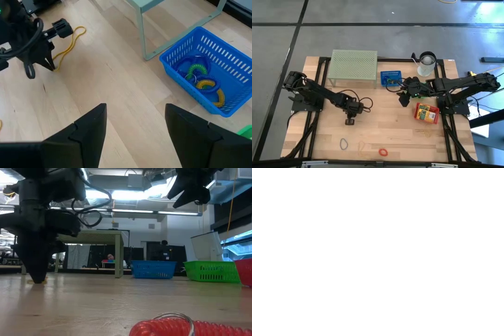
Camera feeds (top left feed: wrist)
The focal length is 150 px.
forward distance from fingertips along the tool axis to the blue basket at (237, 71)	18.7 cm
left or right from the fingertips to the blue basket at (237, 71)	right
